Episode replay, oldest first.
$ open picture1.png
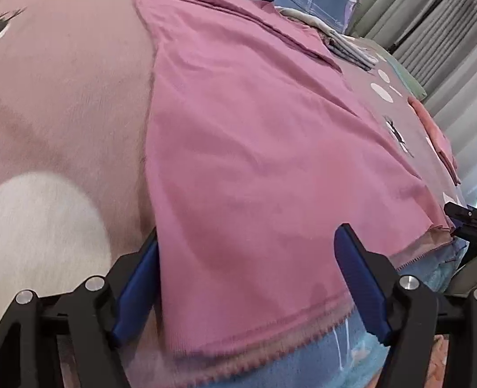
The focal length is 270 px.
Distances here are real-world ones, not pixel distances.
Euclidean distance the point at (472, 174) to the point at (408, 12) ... 105.2 centimetres
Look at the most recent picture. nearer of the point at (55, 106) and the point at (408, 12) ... the point at (55, 106)
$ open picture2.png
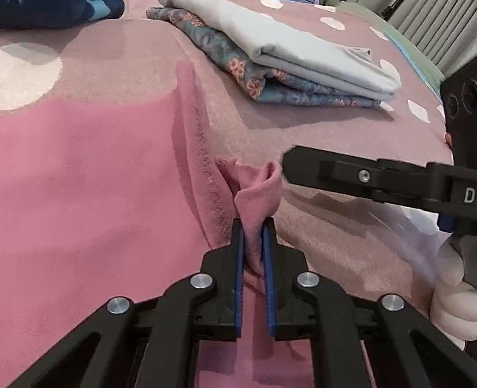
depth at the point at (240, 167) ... 13.9 centimetres
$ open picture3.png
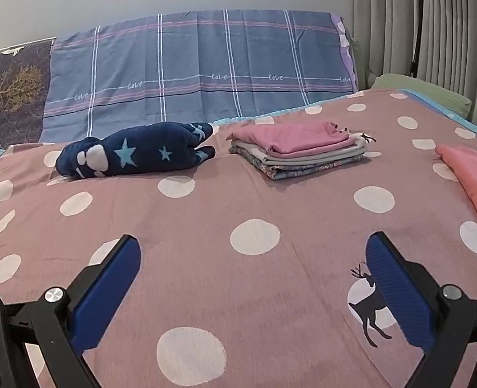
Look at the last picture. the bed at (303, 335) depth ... 24.3 centimetres
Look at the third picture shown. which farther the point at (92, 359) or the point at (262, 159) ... the point at (262, 159)
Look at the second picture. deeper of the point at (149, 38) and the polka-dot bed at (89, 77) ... the point at (149, 38)
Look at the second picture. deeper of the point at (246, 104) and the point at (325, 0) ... the point at (325, 0)
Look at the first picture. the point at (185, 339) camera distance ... 9.1 centimetres
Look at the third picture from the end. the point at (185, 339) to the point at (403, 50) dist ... 175.7 centimetres
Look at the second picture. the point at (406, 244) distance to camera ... 18.0 centimetres
